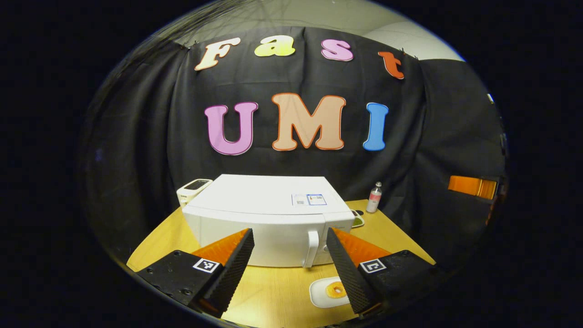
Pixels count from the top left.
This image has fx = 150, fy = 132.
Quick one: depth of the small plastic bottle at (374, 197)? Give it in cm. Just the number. 59.5
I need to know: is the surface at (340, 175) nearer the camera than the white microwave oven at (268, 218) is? no
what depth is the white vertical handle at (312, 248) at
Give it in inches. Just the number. 10.1
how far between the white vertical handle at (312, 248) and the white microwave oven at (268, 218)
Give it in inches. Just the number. 4.6
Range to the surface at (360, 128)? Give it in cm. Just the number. 66.1
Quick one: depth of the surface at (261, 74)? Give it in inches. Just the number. 23.0
